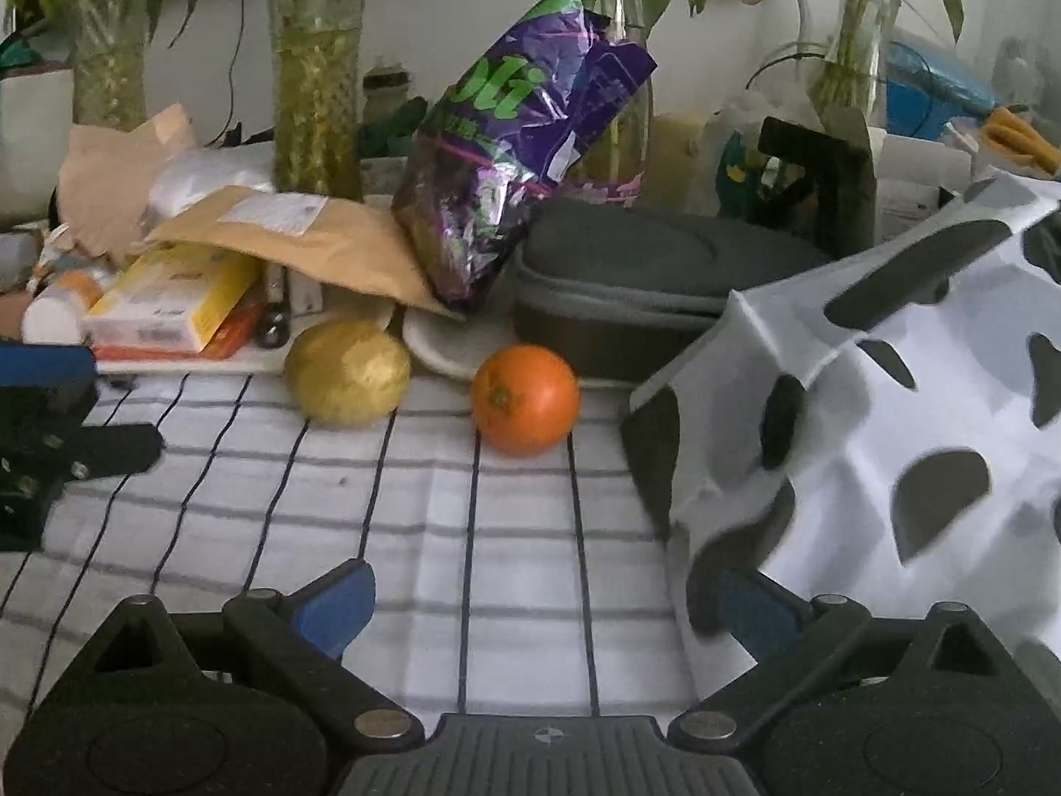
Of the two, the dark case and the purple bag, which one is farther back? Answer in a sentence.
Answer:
The purple bag is farther.
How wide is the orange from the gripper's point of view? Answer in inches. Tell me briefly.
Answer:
Around 2.0 in, I'd say.
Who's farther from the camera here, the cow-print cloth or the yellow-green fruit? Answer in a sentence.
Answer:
That's the yellow-green fruit.
